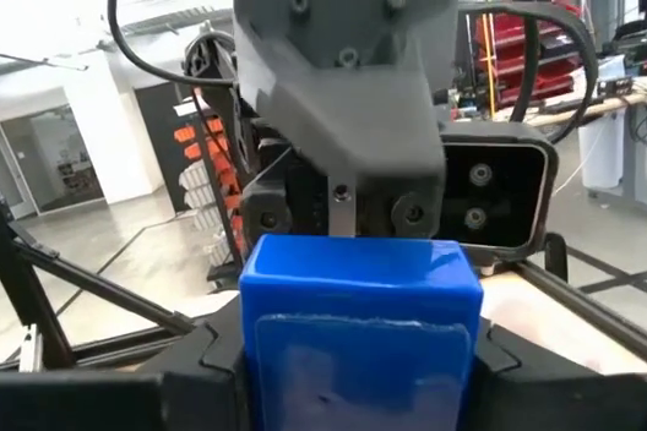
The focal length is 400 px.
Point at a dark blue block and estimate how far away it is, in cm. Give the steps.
Pixel: (360, 305)
Edges: (245, 338), (474, 338)
Size in pixels = 474 - 245 = 229 px
Actual size ≈ 3.6 cm
Distance = focal length · actual size / size in pixels = 400 · 3.6 / 229 = 6.3 cm
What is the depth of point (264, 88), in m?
0.105
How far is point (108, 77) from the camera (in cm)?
522.4
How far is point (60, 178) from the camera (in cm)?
547.7
